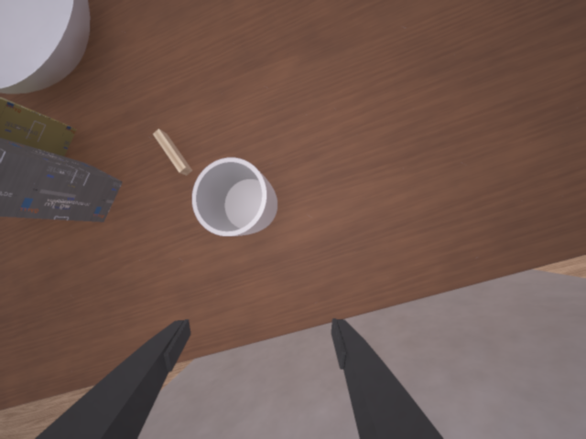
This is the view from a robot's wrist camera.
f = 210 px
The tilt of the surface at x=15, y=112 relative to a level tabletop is 77 degrees.
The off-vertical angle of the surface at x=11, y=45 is 58 degrees.
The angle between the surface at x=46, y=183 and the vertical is 0 degrees.
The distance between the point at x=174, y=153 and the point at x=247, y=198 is 12 centimeters.
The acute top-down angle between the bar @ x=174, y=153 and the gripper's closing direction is 52 degrees.
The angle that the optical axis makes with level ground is 80 degrees.
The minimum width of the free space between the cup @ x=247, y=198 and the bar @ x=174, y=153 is 6 centimeters.
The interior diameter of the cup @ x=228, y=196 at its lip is 7 centimeters.
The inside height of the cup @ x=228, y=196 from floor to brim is 6 centimeters.
